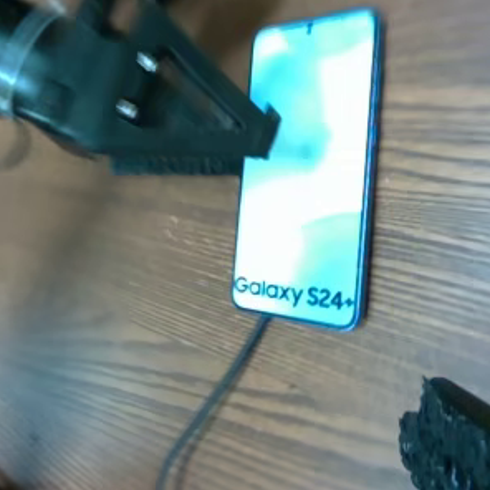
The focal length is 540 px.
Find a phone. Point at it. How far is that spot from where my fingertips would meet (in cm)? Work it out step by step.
Where the fingertips would meet: at (202, 403), depth ≈ 9.5 cm
Phone: at (305, 202), depth ≈ 27.7 cm
Forward = object depth - fingertip depth = 27.7 - 9.5 = 18.2 cm
Right of the fingertips ≈ 5.3 cm
Down from the fingertips ≈ -3.7 cm
Straight-line distance = sqrt(forward^2 + right^2 + down^2) = sqrt(18.2^2 + 5.3^2 + (-3.7)^2) = 19.3 cm
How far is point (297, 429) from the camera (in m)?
0.285
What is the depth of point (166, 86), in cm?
23.3
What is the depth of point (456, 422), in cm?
8.0
